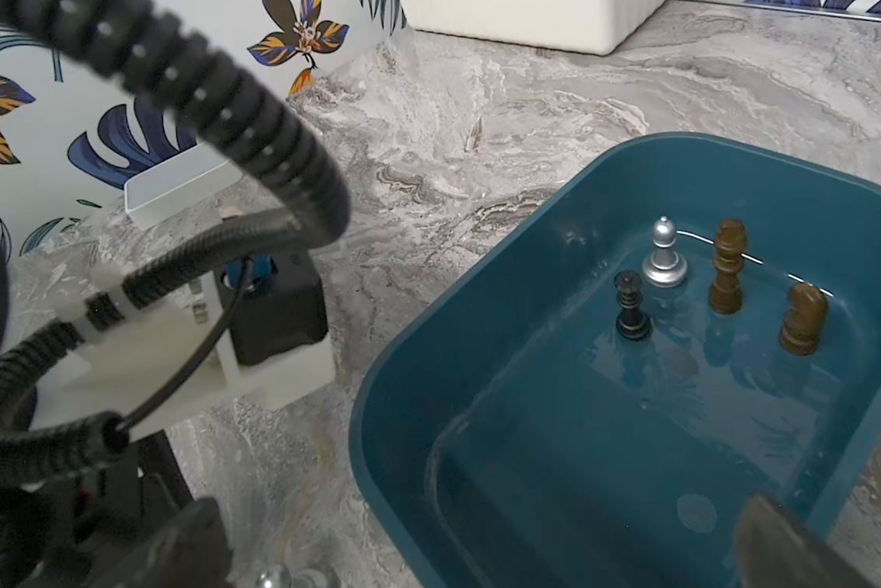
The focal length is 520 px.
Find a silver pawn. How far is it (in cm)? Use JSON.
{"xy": [662, 270], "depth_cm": 30.3}
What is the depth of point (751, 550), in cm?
9.3
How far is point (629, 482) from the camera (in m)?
0.234
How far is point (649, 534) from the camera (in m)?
0.218
